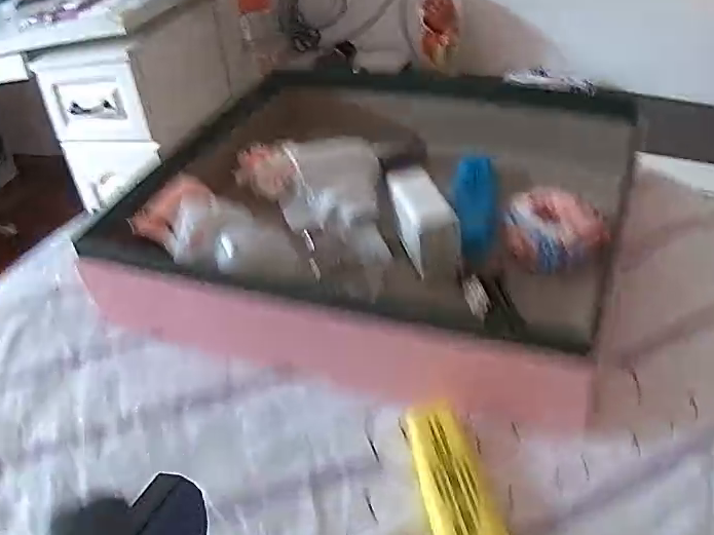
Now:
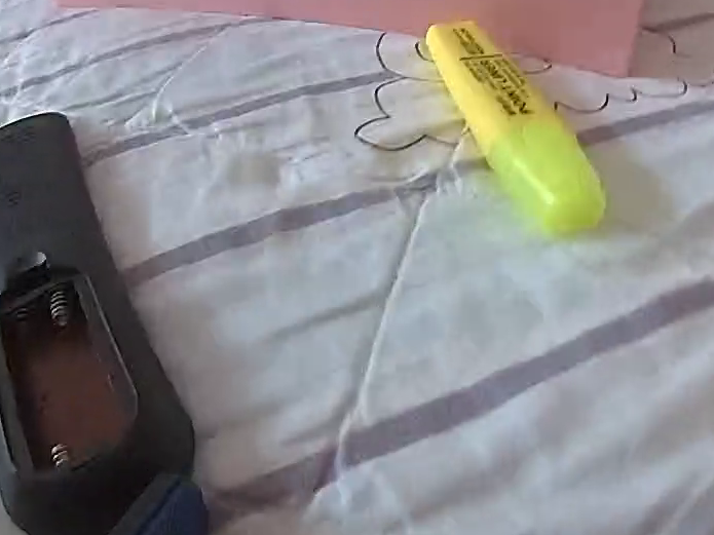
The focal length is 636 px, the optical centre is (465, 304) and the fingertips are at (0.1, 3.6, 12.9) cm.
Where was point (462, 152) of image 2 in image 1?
out of view
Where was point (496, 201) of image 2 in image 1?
out of view
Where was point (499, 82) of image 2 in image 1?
[458, 499]
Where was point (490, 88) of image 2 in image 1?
[450, 508]
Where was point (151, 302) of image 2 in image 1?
out of view
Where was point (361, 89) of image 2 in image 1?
[354, 486]
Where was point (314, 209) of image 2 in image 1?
out of view
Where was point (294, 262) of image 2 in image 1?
out of view
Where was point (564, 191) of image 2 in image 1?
out of view
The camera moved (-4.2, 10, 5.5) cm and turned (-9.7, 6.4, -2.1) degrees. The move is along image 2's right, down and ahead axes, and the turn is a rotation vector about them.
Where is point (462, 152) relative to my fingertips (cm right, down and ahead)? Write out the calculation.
Same point in image 1: out of view, so can't triangulate
Depth by eye ≈ 18.3 cm
Right of the camera = (x − centre x) × depth ÷ focal length = (462 − 465) × 18.3 ÷ 636 = -0.1 cm
Down from the camera = (y − centre y) × depth ÷ focal length = (152 − 304) × 18.3 ÷ 636 = -4.4 cm
Offset = (right, down, depth) − fingertips = (-0.1, -4.4, 18.3) − (0.1, 3.6, 12.9) = (-0.2, -8.0, 5.4) cm
Between the fingers? no
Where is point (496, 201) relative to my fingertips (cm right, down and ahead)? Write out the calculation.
Same point in image 1: out of view, so can't triangulate
Depth by eye ≈ 17.0 cm
Right of the camera = (x − centre x) × depth ÷ focal length = (496 − 465) × 17.0 ÷ 636 = 0.8 cm
Down from the camera = (y − centre y) × depth ÷ focal length = (201 − 304) × 17.0 ÷ 636 = -2.8 cm
Offset = (right, down, depth) − fingertips = (0.8, -2.8, 17.0) − (0.1, 3.6, 12.9) = (0.7, -6.4, 4.1) cm
Between the fingers? no
